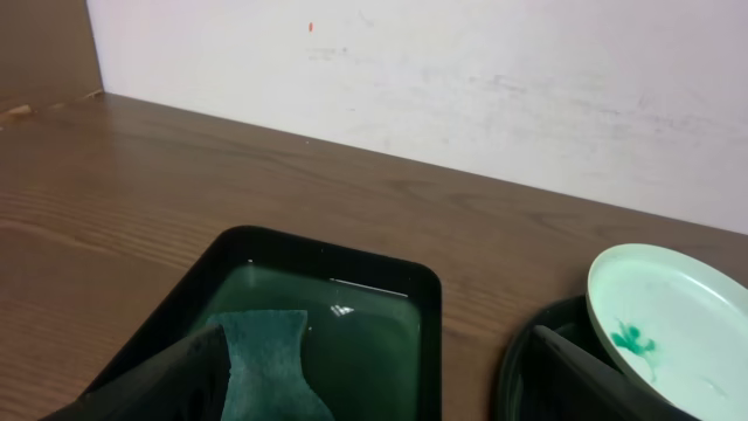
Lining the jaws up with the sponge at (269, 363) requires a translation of 74 millimeters left and 138 millimeters down.
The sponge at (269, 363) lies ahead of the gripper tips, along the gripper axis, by 119 millimeters.
